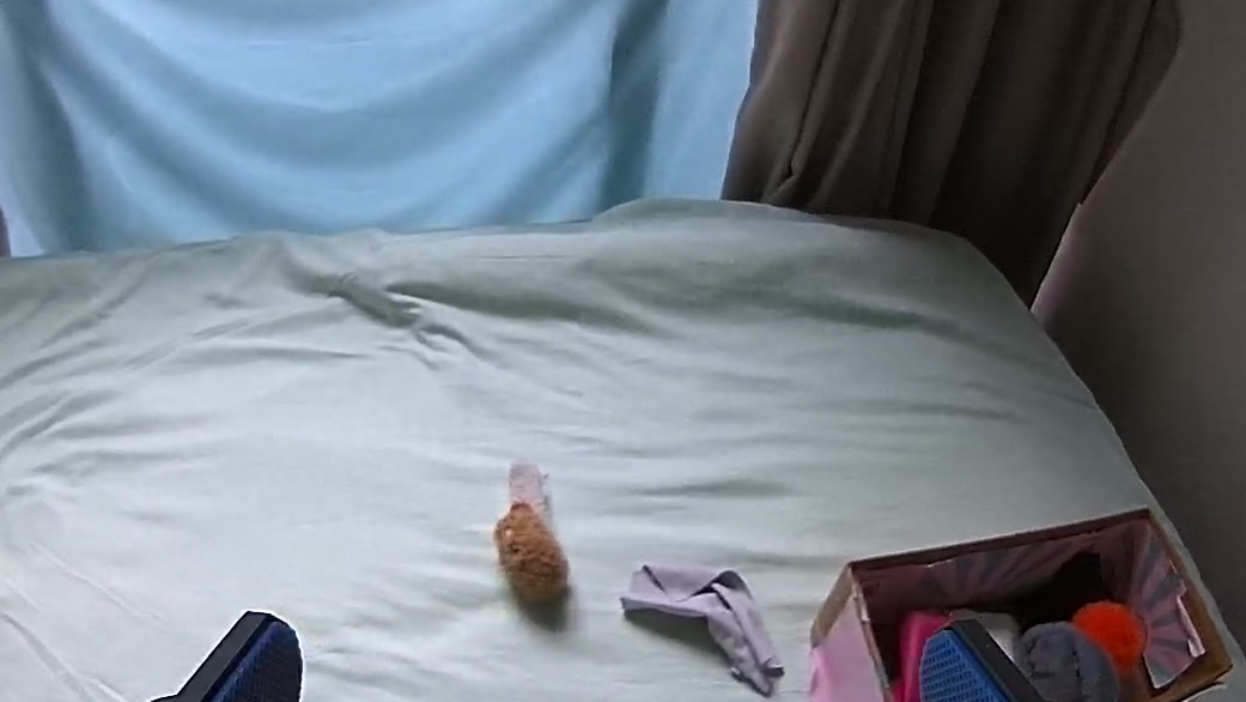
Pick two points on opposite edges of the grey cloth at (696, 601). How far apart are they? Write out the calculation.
True size ~ 12.1 cm
Opposite edges: (639, 567), (774, 648)
Size in the image = sqrt((774 - 639)**2 + (648 - 567)**2) = 157 px
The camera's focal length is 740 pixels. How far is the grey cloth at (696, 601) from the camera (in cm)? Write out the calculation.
Depth = focal length * true size / size in the image = 740 * 12.1 / 157 = 57.0 cm
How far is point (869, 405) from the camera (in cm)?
71.2
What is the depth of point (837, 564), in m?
0.584
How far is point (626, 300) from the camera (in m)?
0.763
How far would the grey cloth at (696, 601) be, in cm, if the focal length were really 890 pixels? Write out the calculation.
Depth = focal length * true size / size in the image = 890 * 12.1 / 157 = 68.6 cm
